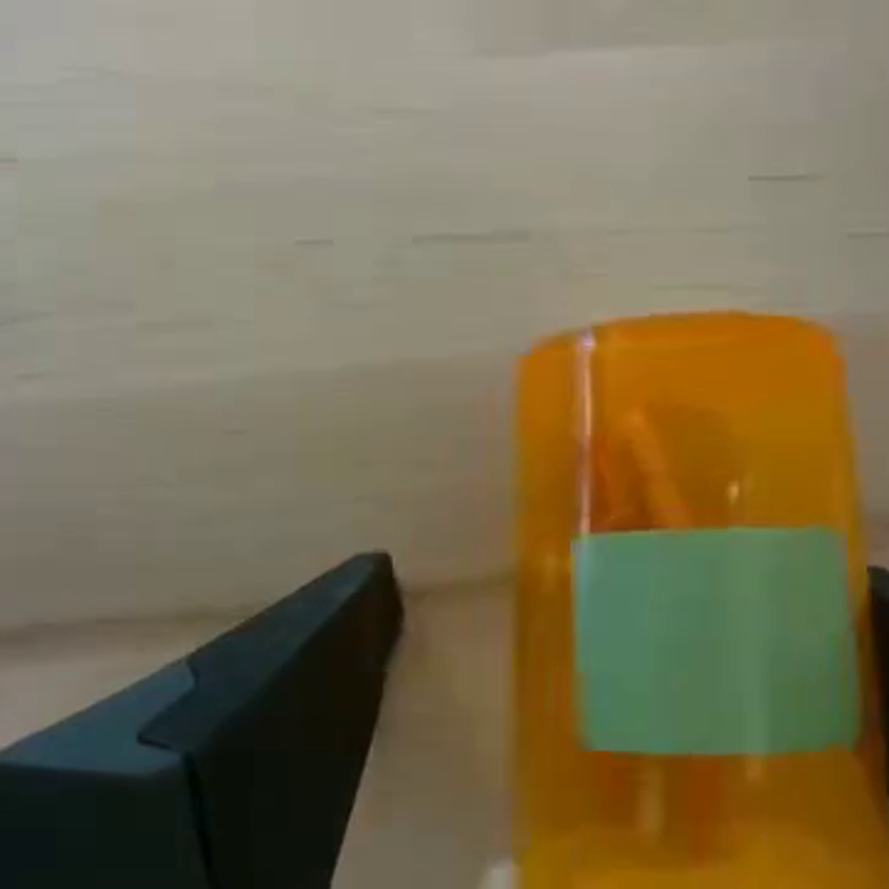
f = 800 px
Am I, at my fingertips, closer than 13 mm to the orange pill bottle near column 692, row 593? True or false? False.
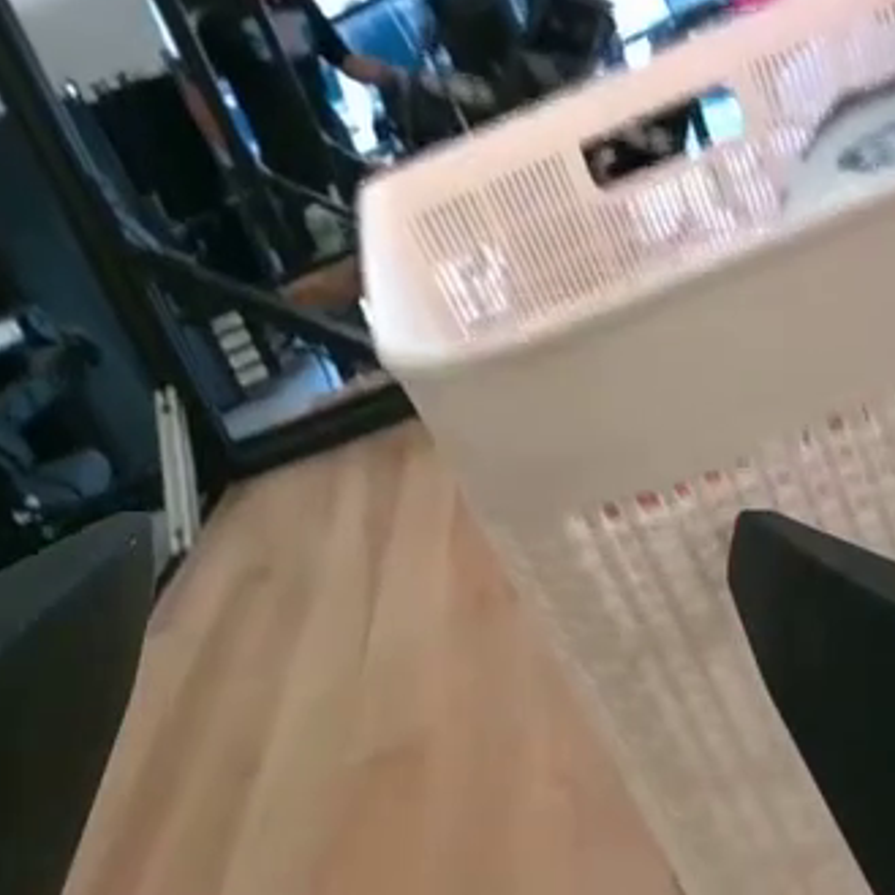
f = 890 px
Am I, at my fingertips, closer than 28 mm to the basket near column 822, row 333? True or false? False.
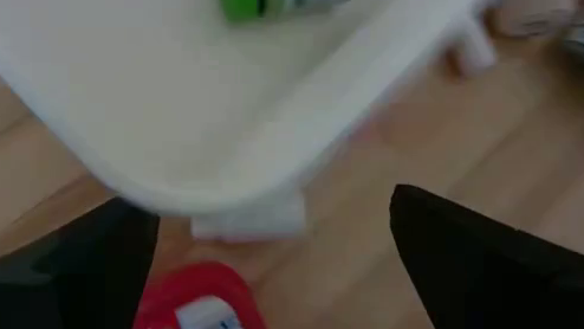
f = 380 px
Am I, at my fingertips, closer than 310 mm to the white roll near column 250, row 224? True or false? True.
